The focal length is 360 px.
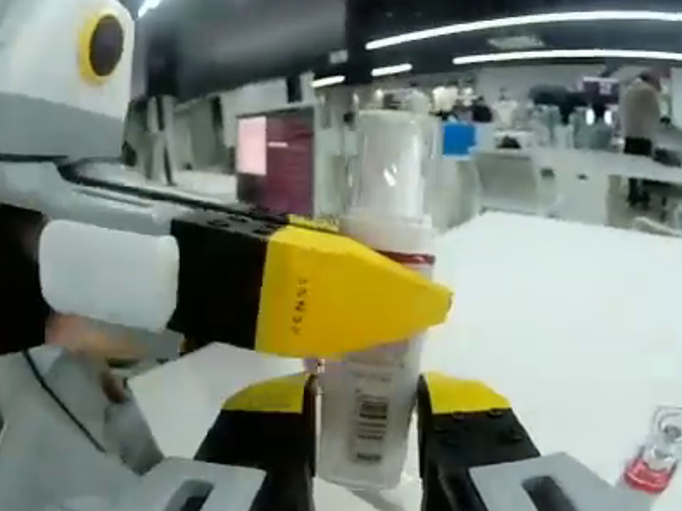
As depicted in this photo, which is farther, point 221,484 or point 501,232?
point 501,232

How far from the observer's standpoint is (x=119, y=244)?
0.07 meters

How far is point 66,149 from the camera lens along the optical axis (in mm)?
92

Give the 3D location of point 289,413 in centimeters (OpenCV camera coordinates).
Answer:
(-1.4, 4.1, 8.8)

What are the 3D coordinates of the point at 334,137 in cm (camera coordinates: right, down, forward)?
(-8.6, -129.5, 387.7)

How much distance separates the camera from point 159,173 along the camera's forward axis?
1.40 metres

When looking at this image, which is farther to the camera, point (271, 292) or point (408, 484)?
point (408, 484)

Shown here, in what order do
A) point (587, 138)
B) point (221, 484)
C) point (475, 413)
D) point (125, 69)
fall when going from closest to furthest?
point (221, 484)
point (475, 413)
point (125, 69)
point (587, 138)

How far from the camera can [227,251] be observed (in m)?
0.07

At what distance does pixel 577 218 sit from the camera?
79.65 inches

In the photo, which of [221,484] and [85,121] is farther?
[85,121]

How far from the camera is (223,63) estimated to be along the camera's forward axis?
26.83 inches

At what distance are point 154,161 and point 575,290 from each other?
155.3cm

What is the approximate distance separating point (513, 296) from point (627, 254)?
40.5 cm

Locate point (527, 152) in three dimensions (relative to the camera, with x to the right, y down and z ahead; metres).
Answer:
(1.041, -0.559, 1.798)

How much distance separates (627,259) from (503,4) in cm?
417.3

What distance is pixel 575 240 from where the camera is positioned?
86.2 centimetres

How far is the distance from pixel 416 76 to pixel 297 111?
5124 mm

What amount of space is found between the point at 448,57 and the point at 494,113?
1105 mm

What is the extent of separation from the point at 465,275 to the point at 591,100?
495.2cm

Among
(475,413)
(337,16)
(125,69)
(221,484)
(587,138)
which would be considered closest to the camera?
(221,484)

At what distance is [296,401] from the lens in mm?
94

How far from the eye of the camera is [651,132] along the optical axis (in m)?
2.64
